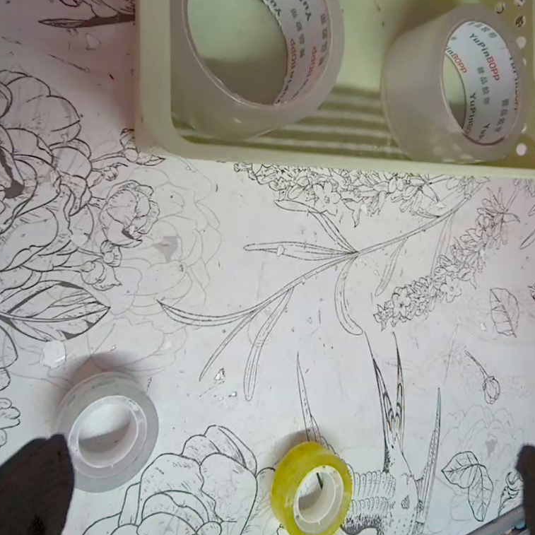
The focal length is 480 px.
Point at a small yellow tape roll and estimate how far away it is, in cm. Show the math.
Position in the image: (314, 483)
Edges: (280, 462), (342, 524)
Span in pixels = √((342 - 280)² + (524 - 462)²) = 88 px
Physical span ≈ 5.5 cm
Distance = focal length × physical span / span in pixels = 480 × 5.5 / 88 = 30.0 cm
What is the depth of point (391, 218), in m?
0.34
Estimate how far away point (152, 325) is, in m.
0.25
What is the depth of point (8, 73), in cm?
22.3
